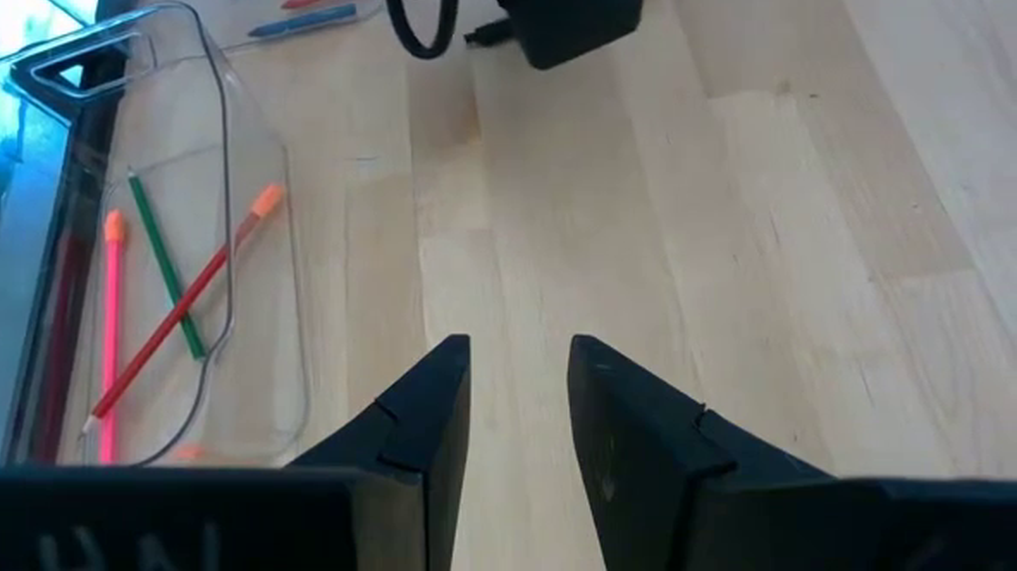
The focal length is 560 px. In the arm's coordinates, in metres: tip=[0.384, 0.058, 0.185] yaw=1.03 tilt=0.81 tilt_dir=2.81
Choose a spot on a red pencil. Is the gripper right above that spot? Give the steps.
Red pencil: at (269, 198)
Spot straight below the gripper: (574, 462)
Gap right in the picture ≈ -0.186 m
Gap up in the picture ≈ 0.170 m
Picture right, in the arm's axes = (cos(yaw), sin(yaw)) = (cos(1.03), sin(1.03)) = (0.515, 0.857)
Picture up, in the arm's axes = (-sin(yaw), cos(yaw)) = (-0.857, 0.515)
Move = gap right × picture right + gap up × picture up = -0.186 × (0.515, 0.857) + 0.170 × (-0.857, 0.515) = (-0.241, -0.072) m
New position = tip + move = (0.384, 0.058) + (-0.241, -0.072) = (0.143, -0.014) m
Distance to move = √((-0.241)² + (-0.072)²) = 0.252 m
Lined up (within 0.02 m)? 0.252 ≥ 0.02, so no
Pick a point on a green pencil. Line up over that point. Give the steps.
Green pencil: at (169, 276)
Spot straight below the gripper: (574, 462)
Gap right in the picture ≈ -0.253 m
Gap up in the picture ≈ 0.122 m
Picture right, in the arm's axes = (cos(yaw), sin(yaw)) = (cos(1.03), sin(1.03)) = (0.515, 0.857)
Picture up, in the arm's axes = (-sin(yaw), cos(yaw)) = (-0.857, 0.515)
Move = gap right × picture right + gap up × picture up = -0.253 × (0.515, 0.857) + 0.122 × (-0.857, 0.515) = (-0.235, -0.154) m
New position = tip + move = (0.384, 0.058) + (-0.235, -0.154) = (0.149, -0.096) m
Distance to move = √((-0.235)² + (-0.154)²) = 0.281 m
Lined up before moving (within 0.02 m)? 0.281 ≥ 0.02, so no
